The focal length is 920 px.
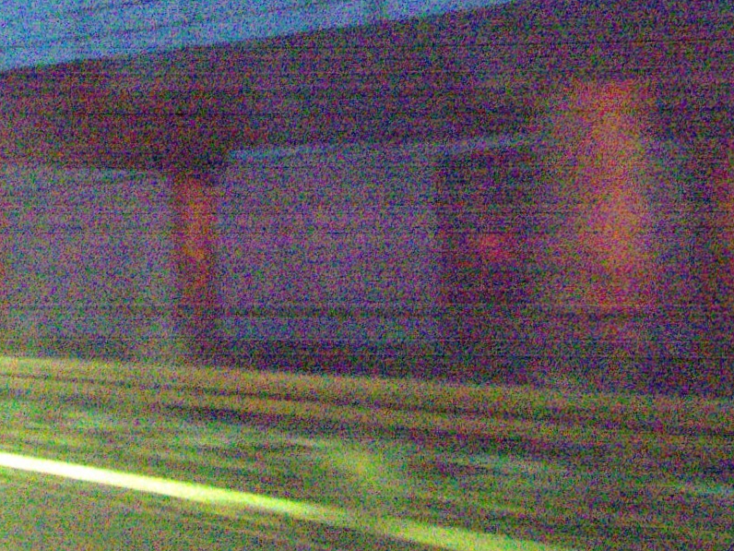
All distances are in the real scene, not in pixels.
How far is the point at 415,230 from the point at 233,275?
25.3 feet

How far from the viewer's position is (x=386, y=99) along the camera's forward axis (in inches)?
656

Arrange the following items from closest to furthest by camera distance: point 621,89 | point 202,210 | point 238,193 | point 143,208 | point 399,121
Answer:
point 621,89 → point 399,121 → point 202,210 → point 238,193 → point 143,208

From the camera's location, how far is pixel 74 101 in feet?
56.6

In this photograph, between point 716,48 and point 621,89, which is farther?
point 716,48

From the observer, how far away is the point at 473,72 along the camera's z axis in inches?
609

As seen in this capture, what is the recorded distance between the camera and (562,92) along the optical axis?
11733 mm

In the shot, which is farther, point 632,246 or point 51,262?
point 51,262

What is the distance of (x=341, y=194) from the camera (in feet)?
103

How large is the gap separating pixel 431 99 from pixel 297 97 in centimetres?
239

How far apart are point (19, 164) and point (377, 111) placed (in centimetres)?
905

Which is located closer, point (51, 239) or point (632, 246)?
point (632, 246)

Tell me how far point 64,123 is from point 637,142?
1217 centimetres

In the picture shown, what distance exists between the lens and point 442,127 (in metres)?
17.1

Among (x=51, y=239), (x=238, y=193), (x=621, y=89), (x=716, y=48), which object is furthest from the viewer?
(x=51, y=239)

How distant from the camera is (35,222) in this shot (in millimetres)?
40187

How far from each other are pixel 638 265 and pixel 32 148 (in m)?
13.2

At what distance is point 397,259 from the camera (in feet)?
99.4

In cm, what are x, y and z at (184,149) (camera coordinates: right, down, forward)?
(-401, -272, 1992)

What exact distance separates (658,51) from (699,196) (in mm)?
7503

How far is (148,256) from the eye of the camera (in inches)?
1433

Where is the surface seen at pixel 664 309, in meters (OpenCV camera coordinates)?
(1.76, 0.20, 5.98)

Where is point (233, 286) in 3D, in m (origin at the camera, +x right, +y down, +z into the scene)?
(-4.98, 0.40, 33.96)
